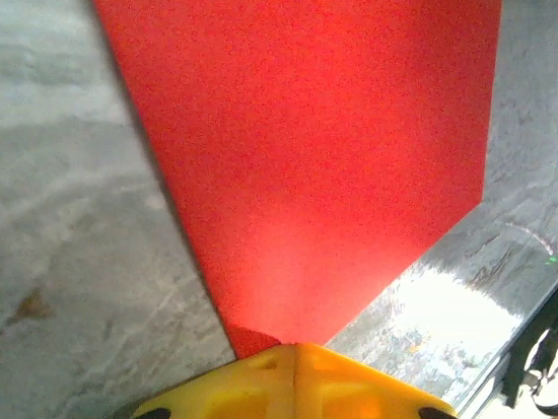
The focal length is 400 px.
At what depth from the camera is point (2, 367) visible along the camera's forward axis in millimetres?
52

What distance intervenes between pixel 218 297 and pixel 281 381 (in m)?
0.02

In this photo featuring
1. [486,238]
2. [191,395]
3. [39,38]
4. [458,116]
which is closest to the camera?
[39,38]

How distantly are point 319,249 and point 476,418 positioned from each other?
0.24 meters

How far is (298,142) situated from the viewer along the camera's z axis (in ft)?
0.23

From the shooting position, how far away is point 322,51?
68 mm

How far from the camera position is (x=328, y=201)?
0.08 meters

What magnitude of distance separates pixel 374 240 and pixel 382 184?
0.01 m

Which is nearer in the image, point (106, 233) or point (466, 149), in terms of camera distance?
point (106, 233)

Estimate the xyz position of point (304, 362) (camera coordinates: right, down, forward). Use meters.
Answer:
(0.005, 0.030, 0.078)

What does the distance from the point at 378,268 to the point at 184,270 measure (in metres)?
0.06

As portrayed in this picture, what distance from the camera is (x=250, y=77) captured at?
0.06 m

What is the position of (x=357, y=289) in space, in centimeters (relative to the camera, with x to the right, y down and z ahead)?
(2.0, 2.1, 10.1)

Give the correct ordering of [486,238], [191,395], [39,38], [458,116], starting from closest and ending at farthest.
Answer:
1. [39,38]
2. [191,395]
3. [458,116]
4. [486,238]

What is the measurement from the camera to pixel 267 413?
61 mm

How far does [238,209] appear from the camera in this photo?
68mm

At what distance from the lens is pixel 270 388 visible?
0.07m

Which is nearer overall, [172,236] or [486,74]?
[172,236]

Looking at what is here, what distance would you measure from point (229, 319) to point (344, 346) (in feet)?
0.15

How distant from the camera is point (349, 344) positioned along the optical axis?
0.359 feet

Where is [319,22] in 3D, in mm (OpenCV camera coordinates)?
(7, -31, 66)

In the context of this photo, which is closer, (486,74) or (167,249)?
(167,249)
